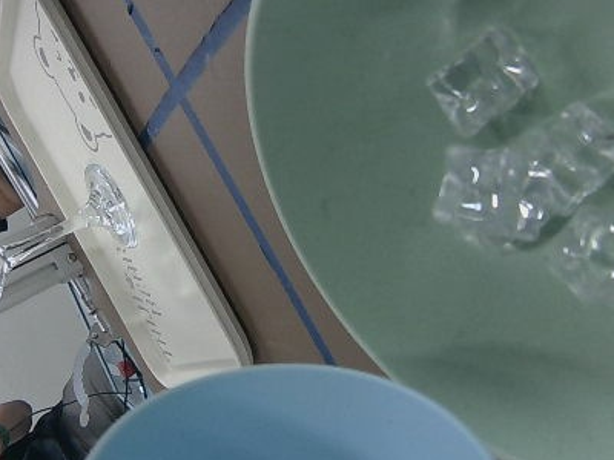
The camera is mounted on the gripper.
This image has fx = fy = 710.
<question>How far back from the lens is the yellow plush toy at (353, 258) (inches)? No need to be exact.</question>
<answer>Not found.</answer>
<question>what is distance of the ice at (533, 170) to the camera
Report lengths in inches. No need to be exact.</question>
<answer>Around 8 inches.</answer>
